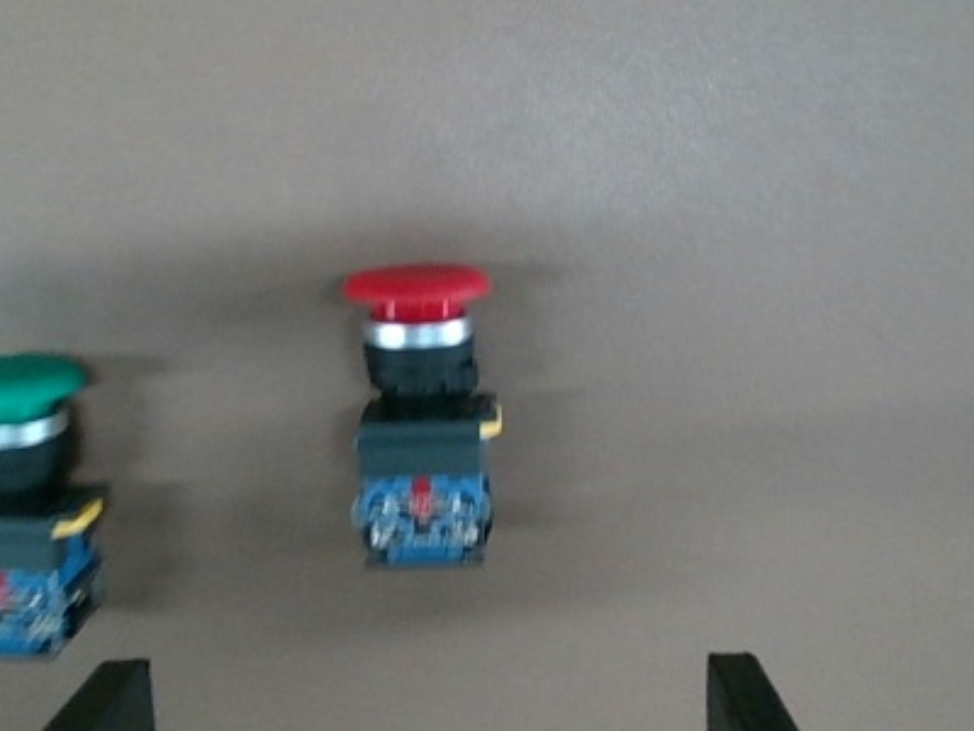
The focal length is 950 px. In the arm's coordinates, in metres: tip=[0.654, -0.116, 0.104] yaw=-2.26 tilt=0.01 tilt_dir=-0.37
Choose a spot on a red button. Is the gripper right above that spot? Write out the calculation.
Red button: pixel (422, 434)
Going straight down, the gripper lands at: (451, 512)
Error right in the image ~ -0.008 m
Error up in the image ~ 0.022 m
Image right, in the arm's axes = (cos(yaw), sin(yaw)) = (cos(-2.26), sin(-2.26)) = (-0.636, -0.772)
Image up, in the arm's axes = (-sin(yaw), cos(yaw)) = (0.772, -0.636)
Move = error right * image right + error up * image up = -0.008 * (-0.636, -0.772) + 0.022 * (0.772, -0.636) = (0.022, -0.008) m
Goal = tip + move = (0.654, -0.116) + (0.022, -0.008) = (0.676, -0.124) m
Length of the move = sqrt(0.022**2 + (-0.008)**2) = 0.023 m
Lined up (within 0.02 m)? 0.023 >= 0.02, so no
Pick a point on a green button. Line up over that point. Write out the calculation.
Green button: pixel (13, 500)
Going straight down, the gripper lands at: (451, 512)
Error right in the image ~ -0.123 m
Error up in the image ~ 0.004 m
Image right, in the arm's axes = (cos(yaw), sin(yaw)) = (cos(-2.26), sin(-2.26)) = (-0.636, -0.772)
Image up, in the arm's axes = (-sin(yaw), cos(yaw)) = (0.772, -0.636)
Move = error right * image right + error up * image up = -0.123 * (-0.636, -0.772) + 0.004 * (0.772, -0.636) = (0.081, 0.092) m
Goal = tip + move = (0.654, -0.116) + (0.081, 0.092) = (0.735, -0.024) m
Length of the move = sqrt(0.081**2 + 0.092**2) = 0.123 m
Already lined up (within 0.02 m)? 0.123 >= 0.02, so no
